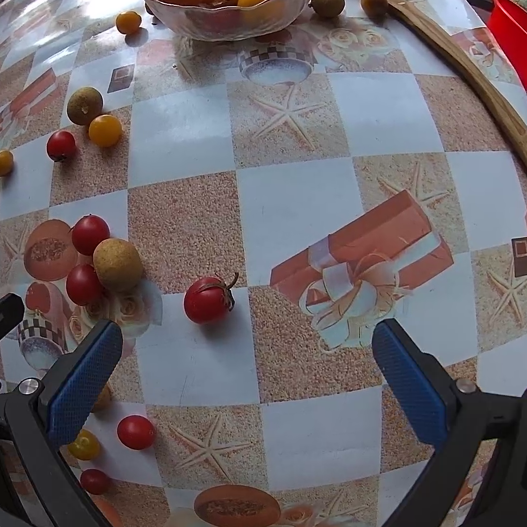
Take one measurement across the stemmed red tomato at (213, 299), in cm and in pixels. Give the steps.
True size ≈ 2.4 cm
Endpoints: (183, 303), (233, 297)
Apparent size = √((233 − 183)² + (303 − 297)²) = 50 px
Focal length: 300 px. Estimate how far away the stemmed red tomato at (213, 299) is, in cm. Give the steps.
Depth = focal length × true size ÷ apparent size = 300 × 2.4 ÷ 50 = 14.4 cm
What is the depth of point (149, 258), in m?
0.160
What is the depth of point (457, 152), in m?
0.152
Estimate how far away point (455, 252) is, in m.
0.142
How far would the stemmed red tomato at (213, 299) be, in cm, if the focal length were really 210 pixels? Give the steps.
Depth = focal length × true size ÷ apparent size = 210 × 2.4 ÷ 50 = 10.1 cm
